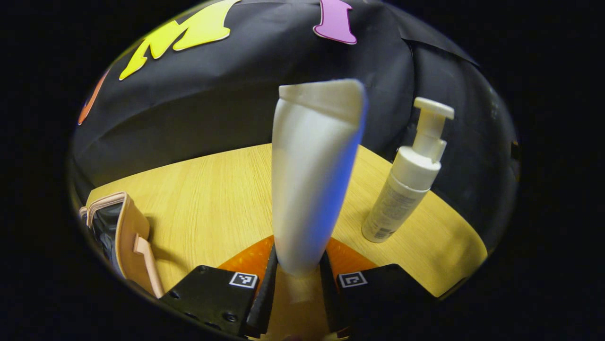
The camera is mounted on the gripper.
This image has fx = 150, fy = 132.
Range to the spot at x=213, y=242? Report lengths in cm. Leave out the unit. 14.4
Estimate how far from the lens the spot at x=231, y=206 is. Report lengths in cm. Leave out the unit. 19.9
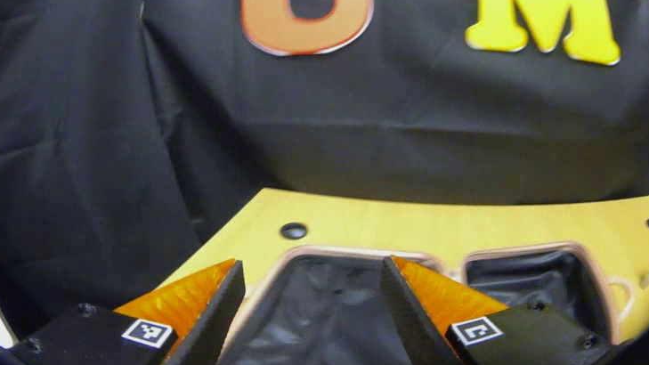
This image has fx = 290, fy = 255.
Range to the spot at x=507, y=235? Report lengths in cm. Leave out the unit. 43.1
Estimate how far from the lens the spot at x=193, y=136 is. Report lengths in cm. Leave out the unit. 60.9
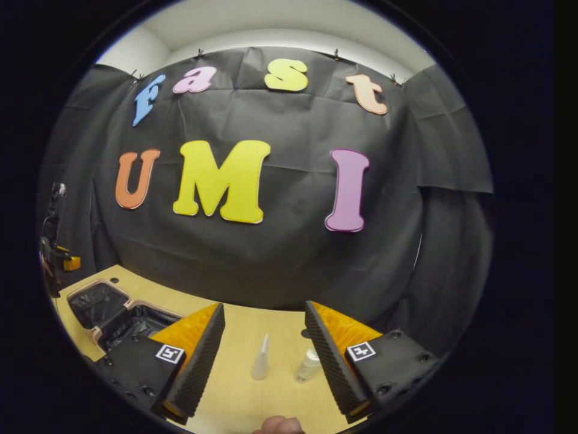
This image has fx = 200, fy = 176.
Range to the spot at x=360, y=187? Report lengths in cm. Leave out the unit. 69.8
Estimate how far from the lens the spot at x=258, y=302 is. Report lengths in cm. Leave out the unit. 72.9
